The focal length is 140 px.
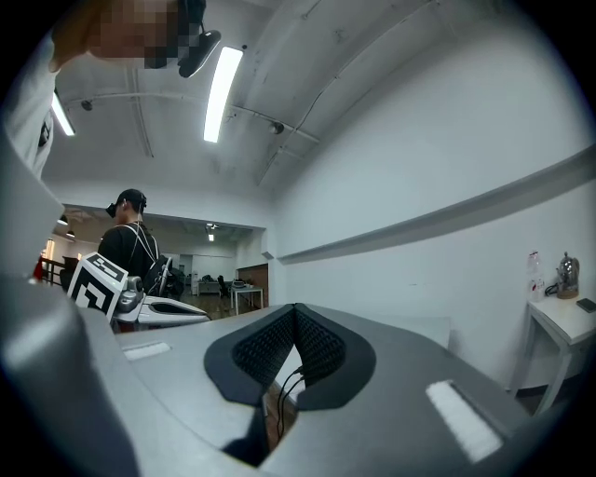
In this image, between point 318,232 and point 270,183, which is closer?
point 318,232

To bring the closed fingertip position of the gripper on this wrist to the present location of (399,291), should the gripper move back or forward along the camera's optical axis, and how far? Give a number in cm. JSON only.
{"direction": "forward", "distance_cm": 89.0}

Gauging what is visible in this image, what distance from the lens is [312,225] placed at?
1.972 m

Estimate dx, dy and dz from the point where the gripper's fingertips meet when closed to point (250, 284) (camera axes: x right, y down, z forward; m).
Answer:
(-1.666, 1.693, 4.535)

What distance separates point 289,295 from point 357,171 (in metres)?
2.415

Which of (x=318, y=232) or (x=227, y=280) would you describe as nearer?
(x=318, y=232)

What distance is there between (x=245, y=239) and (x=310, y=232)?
14.575 feet

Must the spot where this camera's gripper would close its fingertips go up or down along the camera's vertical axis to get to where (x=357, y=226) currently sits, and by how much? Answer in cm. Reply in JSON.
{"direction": "up", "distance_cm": 13.9}

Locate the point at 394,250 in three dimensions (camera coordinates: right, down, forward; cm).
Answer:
(86.7, 13.3, 110.5)

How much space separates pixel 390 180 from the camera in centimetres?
104.0

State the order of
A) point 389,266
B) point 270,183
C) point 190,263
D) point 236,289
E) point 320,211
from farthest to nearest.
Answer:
point 190,263 → point 236,289 → point 270,183 → point 320,211 → point 389,266

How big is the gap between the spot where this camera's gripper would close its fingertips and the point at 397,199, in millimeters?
1253

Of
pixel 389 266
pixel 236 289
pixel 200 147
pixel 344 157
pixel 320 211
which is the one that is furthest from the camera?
pixel 236 289

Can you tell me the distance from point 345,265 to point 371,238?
0.437 metres

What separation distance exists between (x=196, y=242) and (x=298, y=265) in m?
4.968

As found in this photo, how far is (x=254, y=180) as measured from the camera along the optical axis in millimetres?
3256

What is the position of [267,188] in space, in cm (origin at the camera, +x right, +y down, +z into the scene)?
(-77.6, -119.6, 340.5)

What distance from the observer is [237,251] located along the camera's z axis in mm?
5828

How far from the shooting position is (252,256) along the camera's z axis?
4.810 m

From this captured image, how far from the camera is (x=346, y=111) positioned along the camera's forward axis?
4.860 ft

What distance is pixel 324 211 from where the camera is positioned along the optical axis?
177.8cm

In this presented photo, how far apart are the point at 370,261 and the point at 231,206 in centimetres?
278.3

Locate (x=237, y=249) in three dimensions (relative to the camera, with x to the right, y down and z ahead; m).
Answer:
(-2.649, 0.606, 5.820)

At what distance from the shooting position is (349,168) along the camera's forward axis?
57.36 inches

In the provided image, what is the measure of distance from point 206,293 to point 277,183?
5.380 metres

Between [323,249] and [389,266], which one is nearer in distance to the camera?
[389,266]

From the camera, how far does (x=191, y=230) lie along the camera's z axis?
5.023m
